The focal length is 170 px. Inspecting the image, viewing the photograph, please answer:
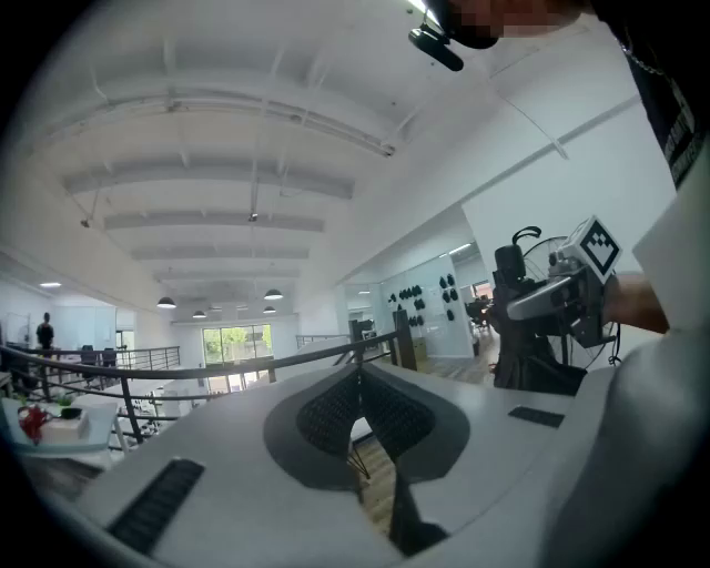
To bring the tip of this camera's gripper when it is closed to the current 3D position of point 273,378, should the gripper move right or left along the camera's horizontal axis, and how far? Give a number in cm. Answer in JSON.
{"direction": "left", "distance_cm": 72.1}

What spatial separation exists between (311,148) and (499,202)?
2.395 m

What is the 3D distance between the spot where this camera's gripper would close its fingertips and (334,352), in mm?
1587

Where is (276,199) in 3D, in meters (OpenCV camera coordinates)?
(-1.540, -1.632, 2.869)

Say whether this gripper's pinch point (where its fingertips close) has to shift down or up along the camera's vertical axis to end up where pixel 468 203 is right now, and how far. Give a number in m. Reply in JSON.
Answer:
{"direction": "up", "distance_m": 0.800}

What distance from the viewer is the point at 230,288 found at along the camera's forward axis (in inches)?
218.58

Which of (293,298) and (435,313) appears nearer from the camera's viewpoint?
(435,313)

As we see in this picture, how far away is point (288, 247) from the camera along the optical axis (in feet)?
15.920

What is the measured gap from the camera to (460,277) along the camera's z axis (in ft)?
19.093

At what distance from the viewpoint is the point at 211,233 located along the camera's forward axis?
321.5 centimetres

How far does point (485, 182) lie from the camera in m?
1.088

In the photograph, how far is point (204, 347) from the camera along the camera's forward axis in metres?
5.309

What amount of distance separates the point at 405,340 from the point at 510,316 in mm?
2079

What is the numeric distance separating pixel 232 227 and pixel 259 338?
16.102ft

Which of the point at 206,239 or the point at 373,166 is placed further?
the point at 206,239

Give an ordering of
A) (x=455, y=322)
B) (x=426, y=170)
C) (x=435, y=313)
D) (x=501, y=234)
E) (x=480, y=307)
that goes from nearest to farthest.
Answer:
(x=501, y=234), (x=426, y=170), (x=455, y=322), (x=435, y=313), (x=480, y=307)

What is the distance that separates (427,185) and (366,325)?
12.923 feet

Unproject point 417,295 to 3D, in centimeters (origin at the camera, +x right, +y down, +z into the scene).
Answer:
(154.0, 31.4, 405.5)

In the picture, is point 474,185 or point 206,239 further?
point 206,239

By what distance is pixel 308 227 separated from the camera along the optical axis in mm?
3934

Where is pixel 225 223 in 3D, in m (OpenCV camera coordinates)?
(-2.791, -1.279, 2.940)

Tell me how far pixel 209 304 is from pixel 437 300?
776.7 centimetres

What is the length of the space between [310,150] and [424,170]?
63.47 inches

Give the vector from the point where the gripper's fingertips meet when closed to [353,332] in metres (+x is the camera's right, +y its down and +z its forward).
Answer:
(-0.066, 0.900, 3.057)

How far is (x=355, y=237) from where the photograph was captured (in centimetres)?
292.5

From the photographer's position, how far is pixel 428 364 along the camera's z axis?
10.706 feet

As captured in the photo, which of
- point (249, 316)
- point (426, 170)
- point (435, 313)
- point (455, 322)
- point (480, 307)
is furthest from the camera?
point (249, 316)
